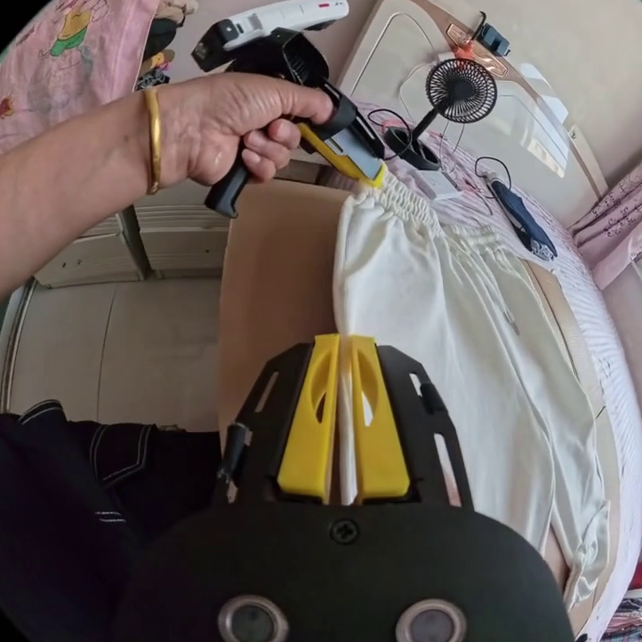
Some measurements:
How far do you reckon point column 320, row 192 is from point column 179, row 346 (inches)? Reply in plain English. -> The 3D distance between point column 320, row 192 and point column 179, row 346 comes to 30.6 in.
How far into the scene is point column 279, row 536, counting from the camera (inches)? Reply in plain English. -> Seen from the camera, point column 279, row 536 lies at a depth of 1.6 in.
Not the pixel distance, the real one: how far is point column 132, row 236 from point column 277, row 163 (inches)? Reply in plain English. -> A string stretched from point column 132, row 236 to point column 277, row 163 would measure 32.8 in.
